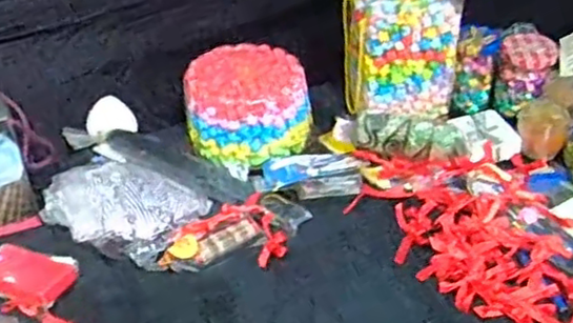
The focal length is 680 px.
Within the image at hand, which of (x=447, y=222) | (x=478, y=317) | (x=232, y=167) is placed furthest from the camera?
(x=232, y=167)

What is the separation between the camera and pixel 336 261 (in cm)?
62.4

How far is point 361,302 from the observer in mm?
576

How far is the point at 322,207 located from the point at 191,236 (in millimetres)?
134

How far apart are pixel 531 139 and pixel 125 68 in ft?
1.595

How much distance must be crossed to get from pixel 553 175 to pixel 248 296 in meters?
0.359

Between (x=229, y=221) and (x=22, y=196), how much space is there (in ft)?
0.626

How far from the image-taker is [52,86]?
32.44 inches

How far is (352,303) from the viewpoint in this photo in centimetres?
57.6

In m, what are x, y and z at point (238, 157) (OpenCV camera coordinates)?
(-0.048, -0.003, 0.725)

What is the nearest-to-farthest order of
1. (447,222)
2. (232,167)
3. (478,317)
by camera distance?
1. (478,317)
2. (447,222)
3. (232,167)

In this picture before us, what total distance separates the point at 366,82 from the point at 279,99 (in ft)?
0.382

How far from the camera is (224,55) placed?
2.493 ft

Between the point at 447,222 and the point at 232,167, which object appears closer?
the point at 447,222

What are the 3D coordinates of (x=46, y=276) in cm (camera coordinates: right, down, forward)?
(-20.4, 10.1, 61.4)

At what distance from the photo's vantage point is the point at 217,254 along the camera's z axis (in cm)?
62.7

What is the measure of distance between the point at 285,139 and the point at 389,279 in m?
0.205

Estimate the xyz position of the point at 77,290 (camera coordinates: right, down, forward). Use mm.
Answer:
(-178, 114, 610)

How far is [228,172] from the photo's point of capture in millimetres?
720

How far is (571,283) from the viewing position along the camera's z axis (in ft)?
1.888

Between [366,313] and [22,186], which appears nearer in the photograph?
[366,313]

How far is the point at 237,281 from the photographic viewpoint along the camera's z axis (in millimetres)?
610
